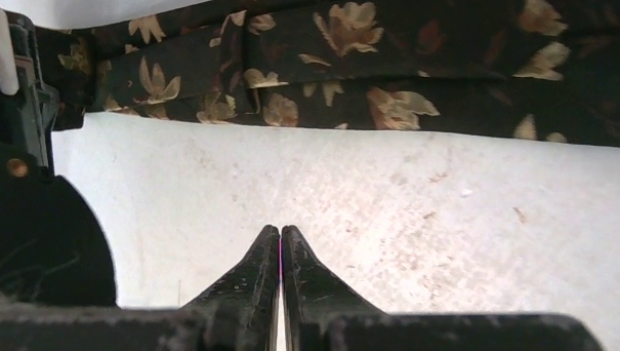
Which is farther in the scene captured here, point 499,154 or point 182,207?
point 182,207

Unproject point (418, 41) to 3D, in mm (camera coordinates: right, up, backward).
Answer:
(42, 52, -174)

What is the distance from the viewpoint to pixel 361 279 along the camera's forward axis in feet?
0.76

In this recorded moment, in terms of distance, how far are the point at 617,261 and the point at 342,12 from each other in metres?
0.15

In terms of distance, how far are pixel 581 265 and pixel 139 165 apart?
25.2 centimetres

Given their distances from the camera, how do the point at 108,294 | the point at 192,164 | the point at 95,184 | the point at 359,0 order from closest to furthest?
the point at 108,294
the point at 359,0
the point at 192,164
the point at 95,184

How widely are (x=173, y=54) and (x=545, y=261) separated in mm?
203

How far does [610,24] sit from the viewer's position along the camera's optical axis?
0.15m

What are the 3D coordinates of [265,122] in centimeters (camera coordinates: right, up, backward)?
(-2.3, 2.7, -22.5)

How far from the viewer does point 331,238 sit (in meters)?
0.23

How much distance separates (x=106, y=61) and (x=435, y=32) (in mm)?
203

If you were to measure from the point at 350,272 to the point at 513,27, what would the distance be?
13.6 centimetres

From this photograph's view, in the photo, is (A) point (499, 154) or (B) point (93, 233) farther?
(A) point (499, 154)

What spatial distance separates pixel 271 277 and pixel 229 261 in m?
0.18

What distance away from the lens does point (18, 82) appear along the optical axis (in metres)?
0.16

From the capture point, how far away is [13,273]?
74mm

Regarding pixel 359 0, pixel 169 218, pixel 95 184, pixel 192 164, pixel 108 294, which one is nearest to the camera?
pixel 108 294

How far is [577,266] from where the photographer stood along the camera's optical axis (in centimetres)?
18.2

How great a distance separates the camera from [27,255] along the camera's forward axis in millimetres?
78

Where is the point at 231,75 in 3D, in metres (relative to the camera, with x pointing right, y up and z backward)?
(-0.038, 0.048, -0.212)

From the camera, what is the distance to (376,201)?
0.710 feet

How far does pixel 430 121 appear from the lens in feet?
0.62

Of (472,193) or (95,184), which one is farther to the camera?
(95,184)
